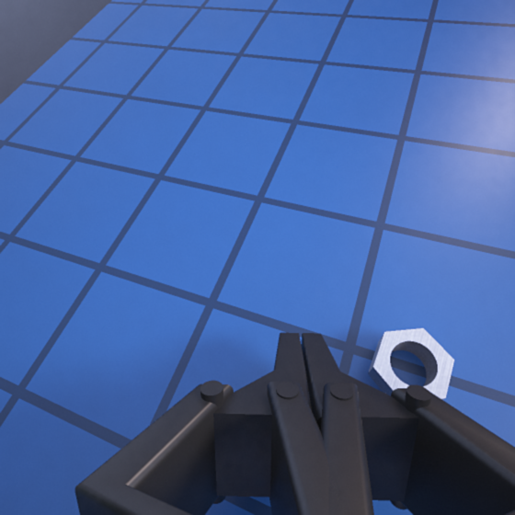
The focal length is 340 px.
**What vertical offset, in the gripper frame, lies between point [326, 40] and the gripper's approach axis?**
up: 12.0 cm

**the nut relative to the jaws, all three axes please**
right: 3.7 cm, up: 0.3 cm, forward: 0.5 cm

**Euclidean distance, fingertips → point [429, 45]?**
18.9 cm

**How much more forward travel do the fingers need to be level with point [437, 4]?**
16.0 cm

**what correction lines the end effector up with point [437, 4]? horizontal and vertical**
right: 9.2 cm, up: 14.2 cm

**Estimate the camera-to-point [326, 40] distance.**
19.8 cm

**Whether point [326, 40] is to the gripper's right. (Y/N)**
Y

